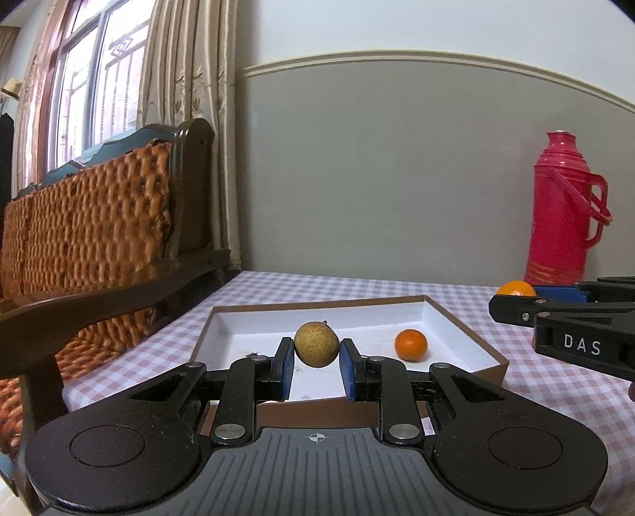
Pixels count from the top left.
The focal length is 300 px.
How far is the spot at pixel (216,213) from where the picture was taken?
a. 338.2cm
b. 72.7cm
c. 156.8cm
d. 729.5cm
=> b. 72.7cm
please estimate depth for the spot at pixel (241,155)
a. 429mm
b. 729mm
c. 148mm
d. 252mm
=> b. 729mm
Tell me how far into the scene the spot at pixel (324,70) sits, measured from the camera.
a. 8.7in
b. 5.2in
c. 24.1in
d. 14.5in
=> c. 24.1in
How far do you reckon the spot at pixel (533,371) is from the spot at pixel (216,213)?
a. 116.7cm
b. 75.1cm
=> b. 75.1cm
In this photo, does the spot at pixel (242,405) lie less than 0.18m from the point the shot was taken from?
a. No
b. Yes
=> b. Yes
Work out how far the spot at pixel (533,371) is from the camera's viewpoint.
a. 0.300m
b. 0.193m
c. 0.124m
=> a. 0.300m
